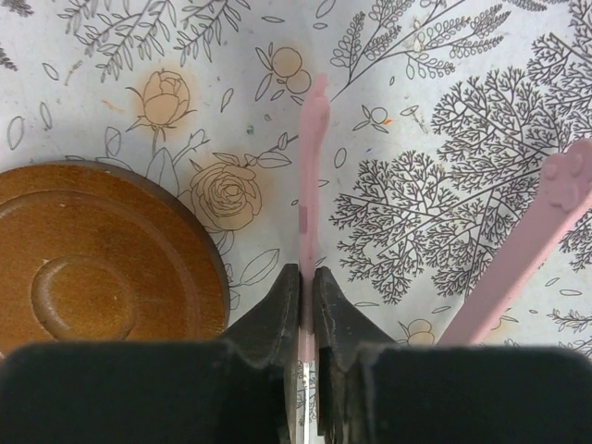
1. What distance separates point (147, 158) from the camera?
Approximately 5.8 inches.
2. quick check: point (262, 38) or point (75, 311) closer to cam?
Point (262, 38) sits closer.
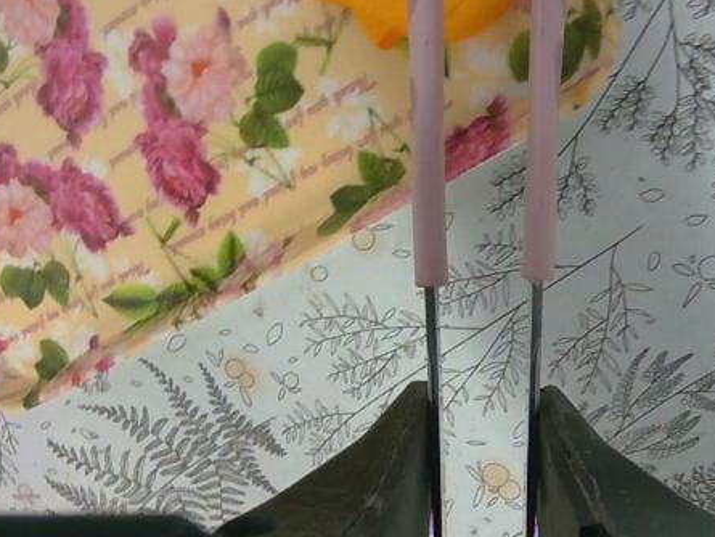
3. What distance separates point (261, 341) from the camera?
Approximately 10.8 inches.
4. quick check: point (119, 492) or point (558, 483) closer to cam?
Point (558, 483) sits closer.
